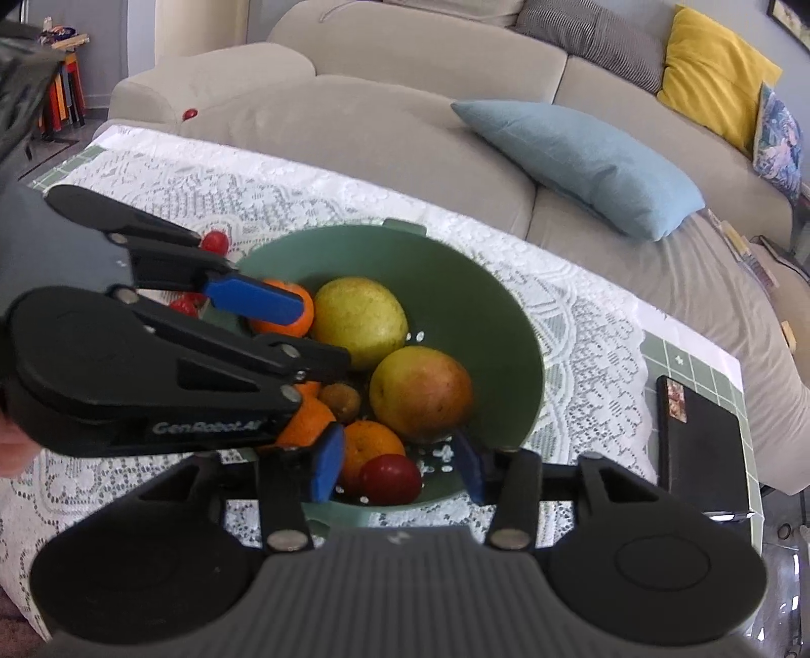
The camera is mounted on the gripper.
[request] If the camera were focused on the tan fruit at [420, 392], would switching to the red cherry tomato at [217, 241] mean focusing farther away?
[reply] Yes.
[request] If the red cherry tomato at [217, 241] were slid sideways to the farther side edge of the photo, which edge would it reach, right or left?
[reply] Right.
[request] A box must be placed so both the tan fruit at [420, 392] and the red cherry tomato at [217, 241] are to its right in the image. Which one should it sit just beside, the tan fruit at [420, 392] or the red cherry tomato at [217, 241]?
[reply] The red cherry tomato.
